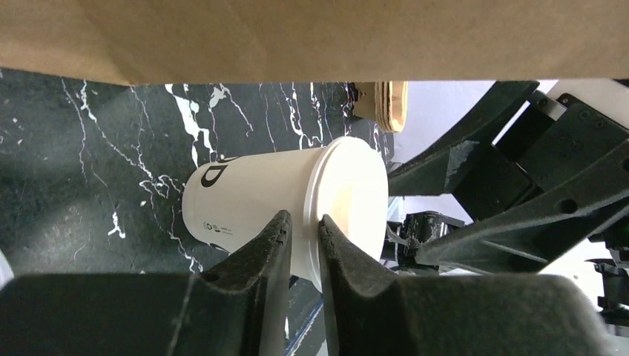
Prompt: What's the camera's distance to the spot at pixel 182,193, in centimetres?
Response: 21.6 centimetres

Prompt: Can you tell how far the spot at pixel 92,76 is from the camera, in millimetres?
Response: 158 millimetres

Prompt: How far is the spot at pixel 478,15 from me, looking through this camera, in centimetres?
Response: 7.2 centimetres

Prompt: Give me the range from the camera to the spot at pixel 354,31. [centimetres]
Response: 8.8 centimetres

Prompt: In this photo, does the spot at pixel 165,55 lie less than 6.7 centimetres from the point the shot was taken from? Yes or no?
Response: No

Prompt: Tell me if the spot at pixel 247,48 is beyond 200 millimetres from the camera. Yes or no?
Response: No

